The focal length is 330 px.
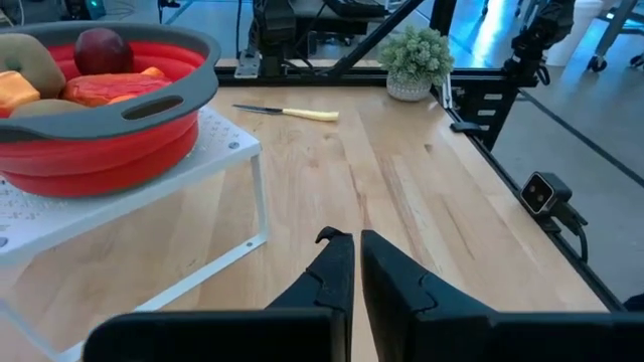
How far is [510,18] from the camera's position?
4.288m

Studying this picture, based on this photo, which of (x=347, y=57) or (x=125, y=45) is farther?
(x=347, y=57)

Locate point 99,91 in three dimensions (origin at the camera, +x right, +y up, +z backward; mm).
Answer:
(-169, 70, -241)

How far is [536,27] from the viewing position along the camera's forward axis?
714mm

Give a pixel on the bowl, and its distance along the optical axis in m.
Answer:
(102,120), 0.162 m

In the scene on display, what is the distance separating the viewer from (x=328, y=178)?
48.2cm

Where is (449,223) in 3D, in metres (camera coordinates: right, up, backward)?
(0.161, -0.051, -0.420)

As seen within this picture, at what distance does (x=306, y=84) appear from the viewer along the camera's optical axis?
2.440 ft

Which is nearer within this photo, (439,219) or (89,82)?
(89,82)

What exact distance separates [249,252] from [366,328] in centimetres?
15.3

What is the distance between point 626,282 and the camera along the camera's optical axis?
4.542 feet

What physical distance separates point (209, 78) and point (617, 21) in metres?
4.414

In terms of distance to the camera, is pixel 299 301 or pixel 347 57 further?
pixel 347 57

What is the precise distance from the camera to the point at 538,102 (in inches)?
108.61

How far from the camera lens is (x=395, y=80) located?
0.655m

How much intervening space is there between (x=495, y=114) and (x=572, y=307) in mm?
601

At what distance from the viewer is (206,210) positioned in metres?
0.420

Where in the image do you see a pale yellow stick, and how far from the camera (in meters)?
[297,114], 0.623 meters

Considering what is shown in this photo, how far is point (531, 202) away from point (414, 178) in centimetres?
15.8
